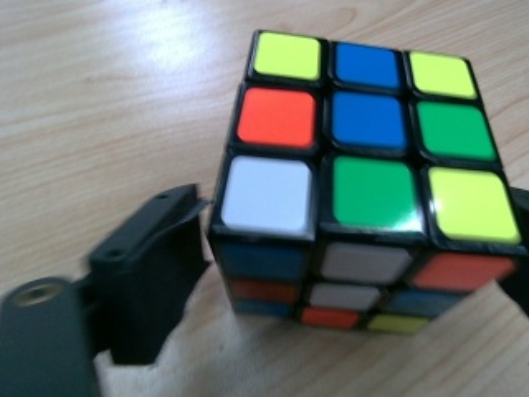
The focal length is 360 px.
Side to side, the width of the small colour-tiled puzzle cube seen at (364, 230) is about 51 mm.
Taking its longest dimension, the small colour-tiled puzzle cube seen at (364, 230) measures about 74 mm.
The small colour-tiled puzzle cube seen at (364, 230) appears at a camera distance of 63 mm.
